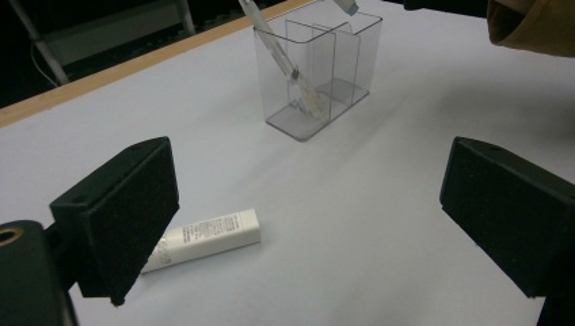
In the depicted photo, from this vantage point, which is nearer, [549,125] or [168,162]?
[168,162]

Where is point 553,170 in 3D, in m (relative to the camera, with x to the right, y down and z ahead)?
(0.232, 0.006, 0.255)

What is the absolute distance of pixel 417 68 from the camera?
39.8cm

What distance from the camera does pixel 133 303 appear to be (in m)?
0.192

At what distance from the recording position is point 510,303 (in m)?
0.179

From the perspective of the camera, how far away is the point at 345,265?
203 millimetres

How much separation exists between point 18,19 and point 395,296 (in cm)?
176.7

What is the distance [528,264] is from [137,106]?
1.298 ft

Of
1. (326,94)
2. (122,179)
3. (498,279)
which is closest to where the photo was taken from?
(122,179)

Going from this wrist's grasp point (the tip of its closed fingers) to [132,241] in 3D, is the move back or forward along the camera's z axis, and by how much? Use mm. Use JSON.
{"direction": "back", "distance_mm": 40}

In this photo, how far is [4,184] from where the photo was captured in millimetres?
278

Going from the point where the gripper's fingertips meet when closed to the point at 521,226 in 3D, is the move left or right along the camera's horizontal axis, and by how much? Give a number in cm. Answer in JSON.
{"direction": "right", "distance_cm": 4.2}

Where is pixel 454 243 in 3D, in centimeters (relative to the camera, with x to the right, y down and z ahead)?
(12.0, 5.8, 21.0)

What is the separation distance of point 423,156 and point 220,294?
21.2cm

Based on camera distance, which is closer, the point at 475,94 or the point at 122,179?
the point at 122,179

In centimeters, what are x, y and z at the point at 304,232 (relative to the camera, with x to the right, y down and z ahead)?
(1.3, 5.3, 22.4)

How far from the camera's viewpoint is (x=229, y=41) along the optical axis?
19.53 inches

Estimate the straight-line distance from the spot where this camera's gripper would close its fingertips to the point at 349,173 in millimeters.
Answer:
161

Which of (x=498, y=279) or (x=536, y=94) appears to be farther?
(x=536, y=94)

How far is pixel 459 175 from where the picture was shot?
0.276ft

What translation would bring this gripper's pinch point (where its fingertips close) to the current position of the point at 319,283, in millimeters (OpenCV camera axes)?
(11, 78, 84)

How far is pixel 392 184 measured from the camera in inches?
9.99

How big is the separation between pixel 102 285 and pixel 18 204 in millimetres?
279

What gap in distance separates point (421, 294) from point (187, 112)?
0.299 meters

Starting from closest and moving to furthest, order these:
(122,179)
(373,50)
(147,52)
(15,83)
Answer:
(122,179) < (373,50) < (15,83) < (147,52)

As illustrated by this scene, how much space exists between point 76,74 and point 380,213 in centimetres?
183.0

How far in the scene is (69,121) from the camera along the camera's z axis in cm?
34.8
